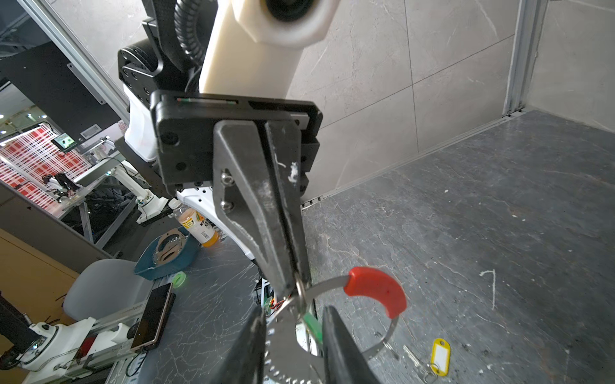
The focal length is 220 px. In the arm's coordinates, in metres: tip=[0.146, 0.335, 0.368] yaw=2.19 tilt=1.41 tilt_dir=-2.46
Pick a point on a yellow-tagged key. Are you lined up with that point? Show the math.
Yellow-tagged key: at (440, 354)
Spot straight below the gripper: (295, 319)
Gap right in the picture: about 0.105 m
Gap up in the picture: about 0.080 m, after correcting for the viewing angle (in raw pixels, the point is below the landing spot)
Picture right, in the arm's axes = (cos(yaw), sin(yaw)) = (cos(2.19), sin(2.19)) = (-0.580, 0.814)
Picture up, in the arm's axes = (-sin(yaw), cos(yaw)) = (-0.814, -0.580)
Move = gap right * picture right + gap up * picture up = 0.105 * (-0.580, 0.814) + 0.080 * (-0.814, -0.580) = (-0.126, 0.039) m
Target = tip + move = (0.146, 0.335) + (-0.126, 0.039) = (0.020, 0.374) m
Distance to move = sqrt((-0.126)^2 + 0.039^2) = 0.132 m
Lined up (within 0.02 m)? 0.132 >= 0.02, so no
